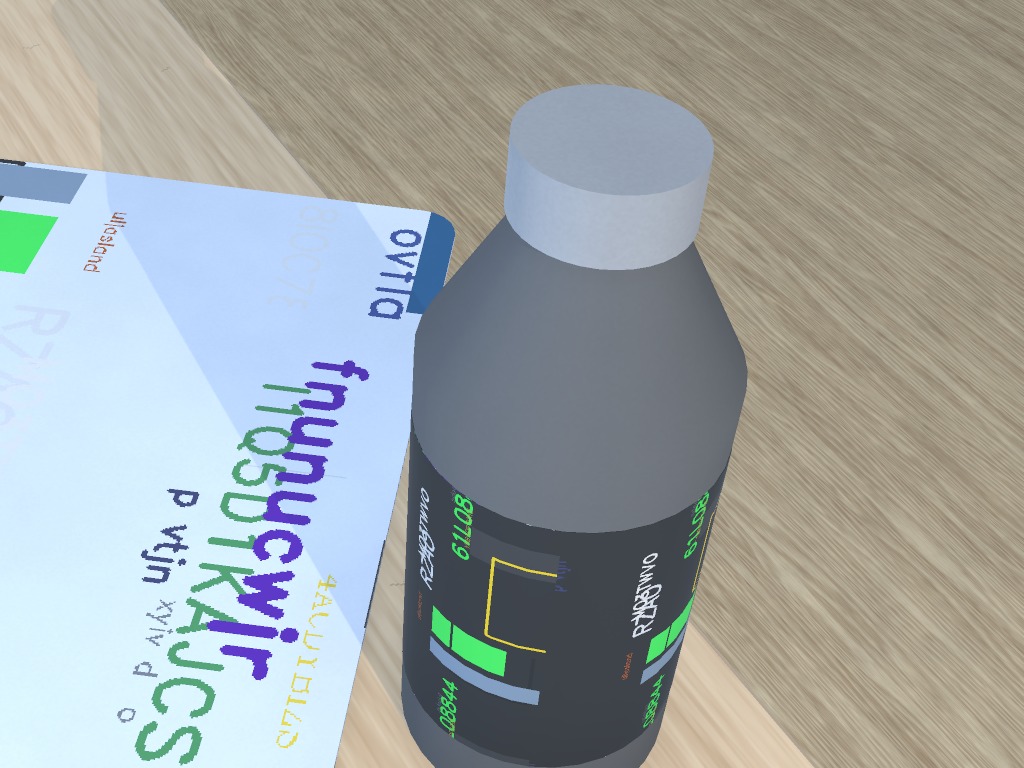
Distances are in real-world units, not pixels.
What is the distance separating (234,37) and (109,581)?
2083 mm

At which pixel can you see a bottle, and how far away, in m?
(568, 445), 0.210 m

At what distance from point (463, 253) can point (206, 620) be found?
5.236 ft

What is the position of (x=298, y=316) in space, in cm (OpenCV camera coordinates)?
(-5.8, -1.8, 37.9)

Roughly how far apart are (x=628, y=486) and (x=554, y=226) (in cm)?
4.3

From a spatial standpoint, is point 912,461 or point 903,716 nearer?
point 903,716

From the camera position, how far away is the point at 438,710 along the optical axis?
0.876ft

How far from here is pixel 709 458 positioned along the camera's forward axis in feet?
0.728

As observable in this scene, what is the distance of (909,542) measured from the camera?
1.548m

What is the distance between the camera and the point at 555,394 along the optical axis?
20.9 centimetres

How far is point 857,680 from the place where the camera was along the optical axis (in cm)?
140.3

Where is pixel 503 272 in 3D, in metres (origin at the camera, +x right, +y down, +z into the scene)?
(-0.001, -0.017, 0.212)

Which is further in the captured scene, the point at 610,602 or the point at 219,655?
the point at 219,655

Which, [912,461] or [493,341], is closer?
[493,341]

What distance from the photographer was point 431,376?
22.2cm

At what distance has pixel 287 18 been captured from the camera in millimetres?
2326

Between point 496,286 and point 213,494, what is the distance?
0.141m

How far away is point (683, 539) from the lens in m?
0.232
